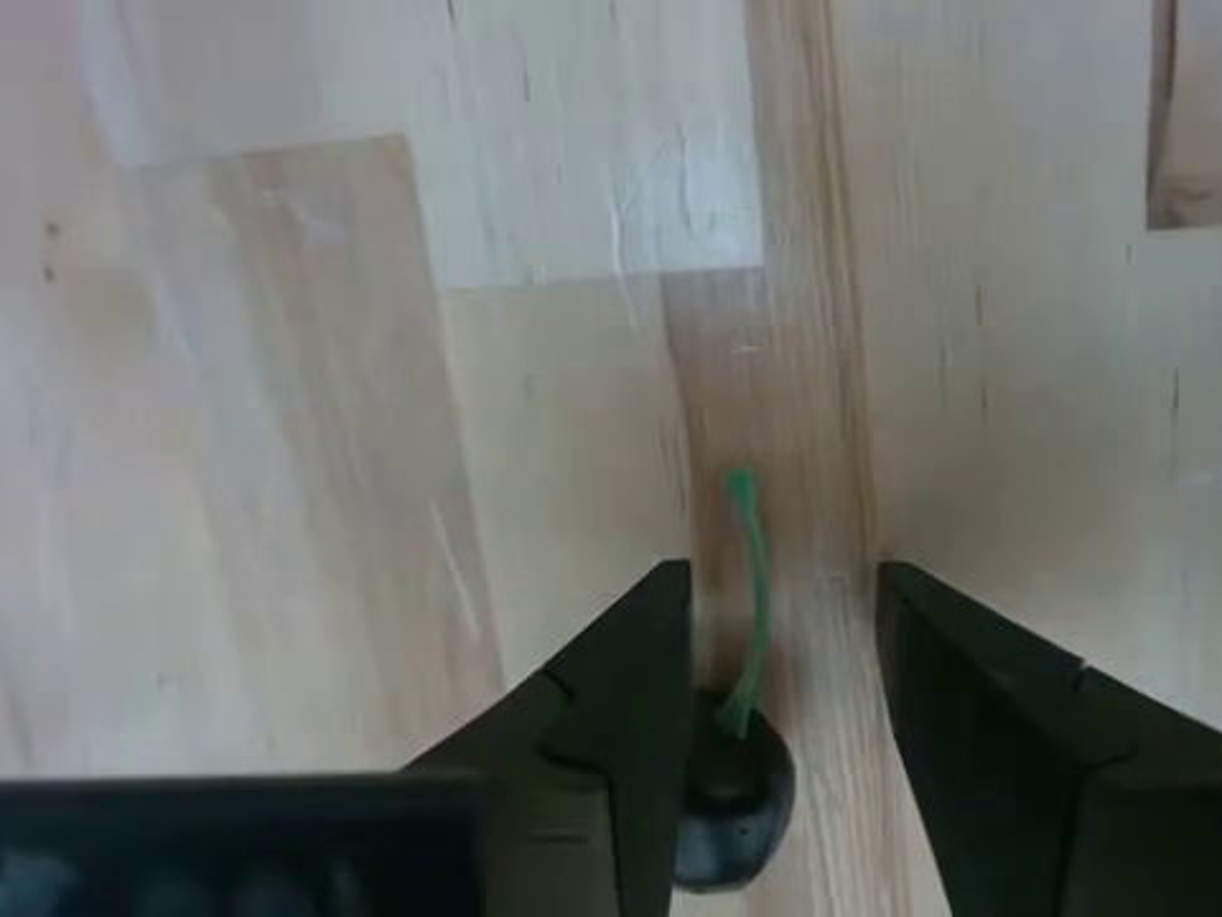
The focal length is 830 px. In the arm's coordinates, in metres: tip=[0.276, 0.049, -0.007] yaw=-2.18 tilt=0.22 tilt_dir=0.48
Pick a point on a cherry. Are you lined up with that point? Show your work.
Cherry: pixel (726, 796)
Going straight down, the gripper lands at: (811, 585)
Gap right in the image: about -0.009 m
Gap up in the image: about -0.027 m
Image right, in the arm's axes = (cos(yaw), sin(yaw)) = (cos(-2.18), sin(-2.18)) = (-0.572, -0.820)
Image up, in the arm's axes = (-sin(yaw), cos(yaw)) = (0.820, -0.572)
Move = gap right * image right + gap up * image up = -0.009 * (-0.572, -0.820) + (-0.027) * (0.820, -0.572) = (-0.017, 0.023) m
Target = tip + move = (0.276, 0.049) + (-0.017, 0.023) = (0.259, 0.072) m
Distance to move = sqrt((-0.017)^2 + 0.023^2) = 0.029 m
Lined up (within 0.02 m)? 0.029 >= 0.02, so no
